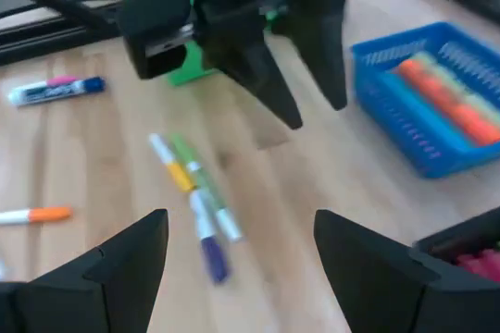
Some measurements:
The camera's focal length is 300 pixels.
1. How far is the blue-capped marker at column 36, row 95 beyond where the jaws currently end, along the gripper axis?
289 mm.
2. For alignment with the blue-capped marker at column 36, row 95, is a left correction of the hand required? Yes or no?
Yes.
